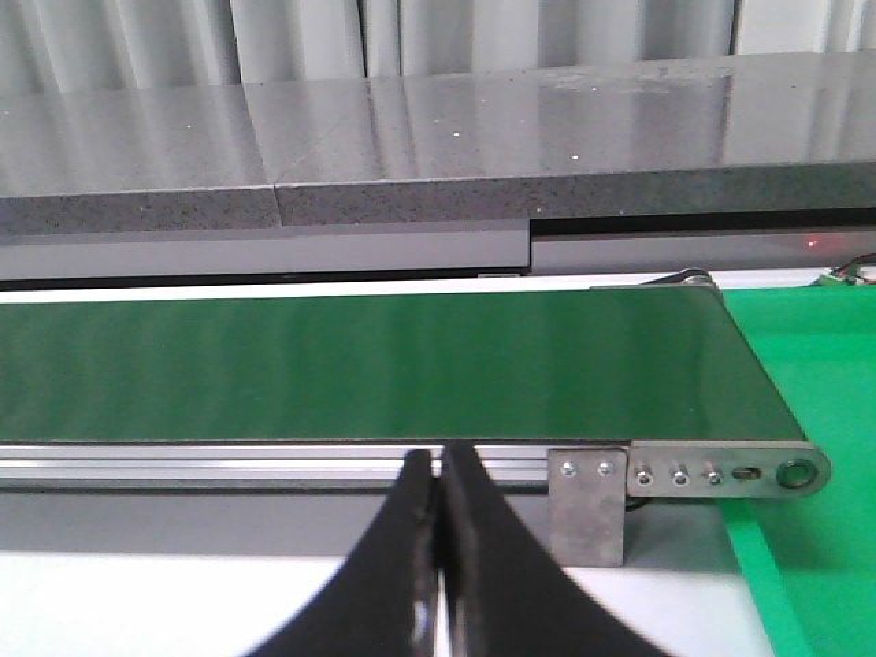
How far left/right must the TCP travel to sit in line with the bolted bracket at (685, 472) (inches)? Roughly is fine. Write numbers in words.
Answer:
right: four inches
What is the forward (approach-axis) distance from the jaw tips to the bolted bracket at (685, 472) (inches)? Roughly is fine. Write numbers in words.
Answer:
six inches
